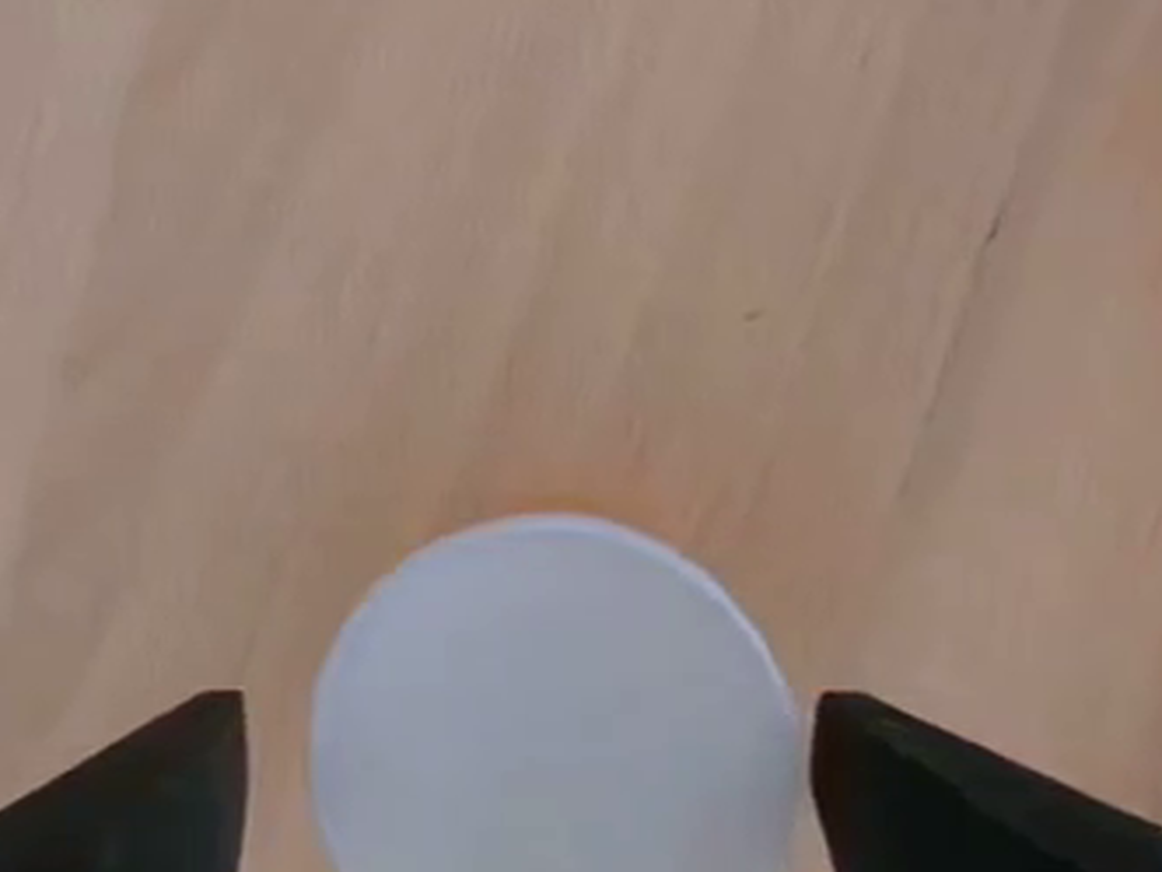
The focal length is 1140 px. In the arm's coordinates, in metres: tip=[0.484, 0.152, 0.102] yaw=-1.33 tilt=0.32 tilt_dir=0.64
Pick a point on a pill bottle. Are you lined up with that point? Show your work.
Pill bottle: at (547, 754)
Spot straight below the gripper: (547, 732)
Offset right in the image ≈ 0.000 m
Offset up in the image ≈ 0.000 m
Image right, in the arm's axes = (cos(yaw), sin(yaw)) = (cos(-1.33), sin(-1.33)) = (0.238, -0.971)
Image up, in the arm's axes = (-sin(yaw), cos(yaw)) = (0.971, 0.238)
Move = offset right × image right + offset up × image up = 0.000 × (0.238, -0.971) + 0.000 × (0.971, 0.238) = (0.000, 0.000) m
Target = tip + move = (0.484, 0.152) + (0.000, 0.000) = (0.484, 0.152) m
Distance to move = √(0.000² + 0.000²) = 0.000 m
Lined up (within 0.02 m)? 0.000 < 0.02, so yes
